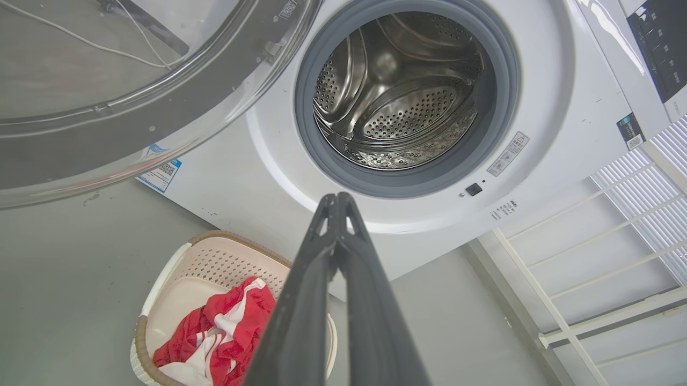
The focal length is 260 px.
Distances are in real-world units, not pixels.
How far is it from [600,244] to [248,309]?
1894 mm

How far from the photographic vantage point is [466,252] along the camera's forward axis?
1.673 m

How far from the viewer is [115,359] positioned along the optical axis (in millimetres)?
381

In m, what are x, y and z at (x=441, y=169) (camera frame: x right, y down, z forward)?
(0.187, -0.030, 0.490)

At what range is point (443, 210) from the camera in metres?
0.523

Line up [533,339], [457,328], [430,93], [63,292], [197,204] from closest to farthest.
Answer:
[63,292]
[197,204]
[430,93]
[457,328]
[533,339]

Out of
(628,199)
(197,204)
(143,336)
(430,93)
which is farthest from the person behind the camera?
(628,199)

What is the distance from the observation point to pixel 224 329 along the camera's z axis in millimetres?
409

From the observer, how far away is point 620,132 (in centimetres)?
38.3

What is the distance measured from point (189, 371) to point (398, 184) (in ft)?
1.455

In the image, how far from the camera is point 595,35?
319 mm

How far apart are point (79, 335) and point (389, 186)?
0.547 metres

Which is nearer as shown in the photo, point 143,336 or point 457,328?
point 143,336

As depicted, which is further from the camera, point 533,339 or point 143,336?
point 533,339

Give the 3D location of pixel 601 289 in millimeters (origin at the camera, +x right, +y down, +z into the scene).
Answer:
(1470, 587, 1406)

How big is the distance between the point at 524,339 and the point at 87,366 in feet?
6.506

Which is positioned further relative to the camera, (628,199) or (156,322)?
(628,199)

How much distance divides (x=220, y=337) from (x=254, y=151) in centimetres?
30.6

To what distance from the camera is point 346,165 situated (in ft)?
1.661

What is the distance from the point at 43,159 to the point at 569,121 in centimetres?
61.0

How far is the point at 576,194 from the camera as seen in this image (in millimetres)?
1482

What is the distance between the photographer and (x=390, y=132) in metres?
0.841

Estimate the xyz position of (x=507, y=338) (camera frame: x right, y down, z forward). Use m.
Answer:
(0.906, 0.832, 1.391)
